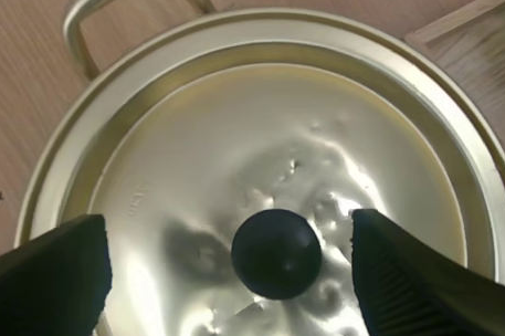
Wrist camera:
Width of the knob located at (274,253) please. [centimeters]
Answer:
2.5 cm.
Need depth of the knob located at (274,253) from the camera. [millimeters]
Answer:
117 mm.
